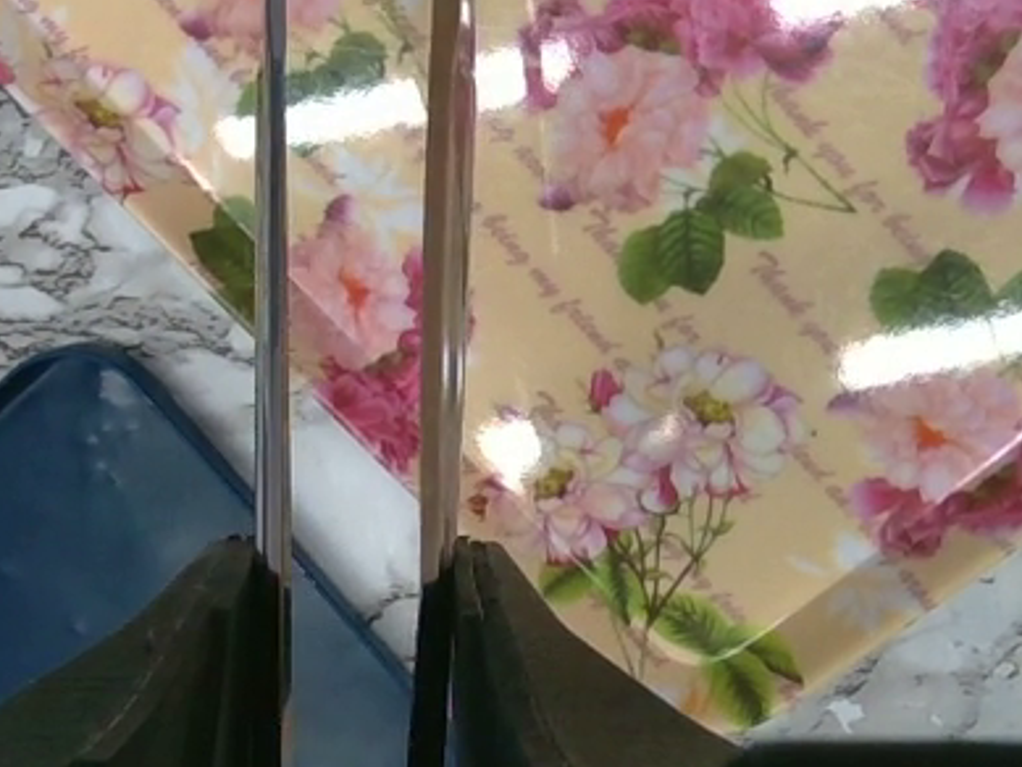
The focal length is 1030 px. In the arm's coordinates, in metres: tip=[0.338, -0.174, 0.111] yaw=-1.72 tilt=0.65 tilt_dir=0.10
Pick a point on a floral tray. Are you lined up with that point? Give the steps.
Floral tray: pixel (855, 235)
Going straight down, the gripper lands at: (449, 421)
Offset right in the picture ≈ 0.084 m
Offset up in the picture ≈ 0.043 m
Picture right, in the arm's axes = (cos(yaw), sin(yaw)) = (cos(-1.72), sin(-1.72)) = (-0.149, -0.989)
Picture up, in the arm's axes = (-sin(yaw), cos(yaw)) = (0.989, -0.149)
Move = offset right · picture right + offset up · picture up = 0.084 · (-0.149, -0.989) + 0.043 · (0.989, -0.149) = (0.030, -0.089) m
New position = tip + move = (0.338, -0.174) + (0.030, -0.089) = (0.368, -0.263) m
Length of the move = √(0.030² + (-0.089)²) = 0.094 m
Lined up (within 0.02 m)? 0.094 ≥ 0.02, so no
